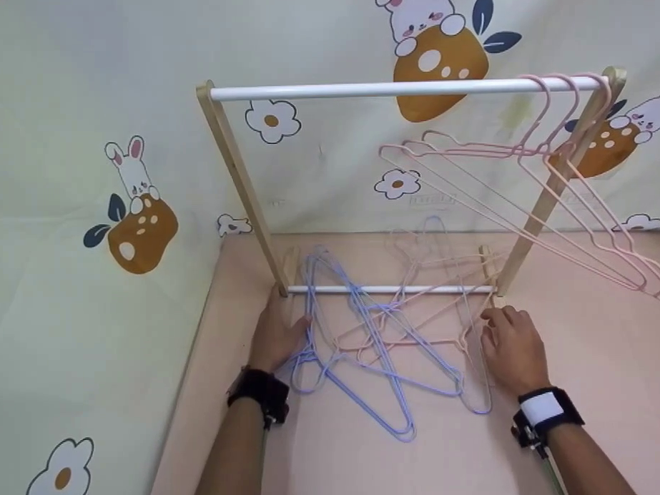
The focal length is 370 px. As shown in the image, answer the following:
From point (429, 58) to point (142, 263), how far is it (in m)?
0.502

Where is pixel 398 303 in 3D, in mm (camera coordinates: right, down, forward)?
(133, 108, 716)

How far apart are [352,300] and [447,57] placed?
0.452 m

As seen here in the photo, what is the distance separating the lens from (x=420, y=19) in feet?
1.488

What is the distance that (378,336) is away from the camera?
0.686m

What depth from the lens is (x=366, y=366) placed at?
0.665 m

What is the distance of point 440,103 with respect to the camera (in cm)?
52.4

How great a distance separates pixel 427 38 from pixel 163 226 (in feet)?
1.552

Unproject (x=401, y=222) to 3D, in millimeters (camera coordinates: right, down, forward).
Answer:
(155, -53, 800)

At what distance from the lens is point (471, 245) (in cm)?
80.0

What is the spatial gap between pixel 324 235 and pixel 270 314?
229mm

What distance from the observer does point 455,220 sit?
801mm

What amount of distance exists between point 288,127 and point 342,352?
1.313 feet

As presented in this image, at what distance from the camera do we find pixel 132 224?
1.755ft

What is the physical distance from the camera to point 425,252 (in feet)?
2.623

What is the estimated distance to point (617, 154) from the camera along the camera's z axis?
1.944 ft

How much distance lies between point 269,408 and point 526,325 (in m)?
0.420

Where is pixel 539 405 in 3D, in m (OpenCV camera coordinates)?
(0.283, 0.213, 0.486)
